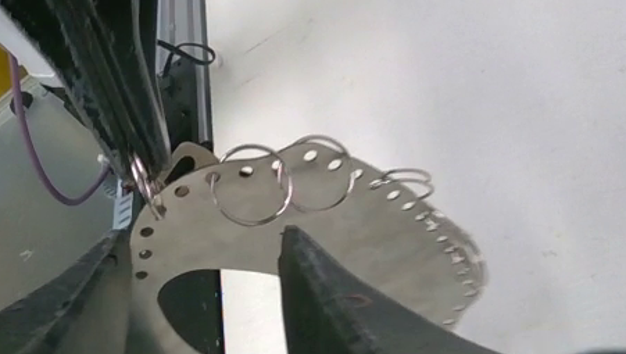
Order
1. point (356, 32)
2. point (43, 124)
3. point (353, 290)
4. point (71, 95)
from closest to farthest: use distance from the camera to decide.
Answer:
point (353, 290) → point (71, 95) → point (356, 32) → point (43, 124)

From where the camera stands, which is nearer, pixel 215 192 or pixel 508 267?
pixel 215 192

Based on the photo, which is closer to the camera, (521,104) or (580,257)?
(580,257)

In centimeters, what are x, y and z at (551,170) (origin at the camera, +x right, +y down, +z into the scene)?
(13.7, -0.4, 37.8)

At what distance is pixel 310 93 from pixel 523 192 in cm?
20.9

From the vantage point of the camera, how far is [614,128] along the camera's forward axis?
37.1cm

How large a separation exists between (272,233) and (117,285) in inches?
2.59

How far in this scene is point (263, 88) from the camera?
56.5 centimetres

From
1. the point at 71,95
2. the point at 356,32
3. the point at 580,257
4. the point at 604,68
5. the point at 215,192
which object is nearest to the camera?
the point at 71,95

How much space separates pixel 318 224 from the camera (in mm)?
181

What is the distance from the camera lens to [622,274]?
332 millimetres

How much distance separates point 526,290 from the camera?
0.352m

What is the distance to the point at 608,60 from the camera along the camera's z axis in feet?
1.289

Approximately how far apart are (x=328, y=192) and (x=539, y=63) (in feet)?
0.952

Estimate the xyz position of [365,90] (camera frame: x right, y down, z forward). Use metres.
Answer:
(0.039, -0.069, 0.489)

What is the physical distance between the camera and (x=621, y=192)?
1.154ft

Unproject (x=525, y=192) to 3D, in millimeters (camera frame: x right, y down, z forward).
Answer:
(123, 9, 380)

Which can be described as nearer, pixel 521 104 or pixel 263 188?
pixel 263 188

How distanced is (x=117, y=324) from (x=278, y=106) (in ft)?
1.424

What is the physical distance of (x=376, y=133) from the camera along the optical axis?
46.3 cm

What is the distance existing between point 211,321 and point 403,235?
0.306 m

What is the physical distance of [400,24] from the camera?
50.5 centimetres

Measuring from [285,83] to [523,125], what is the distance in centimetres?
22.1
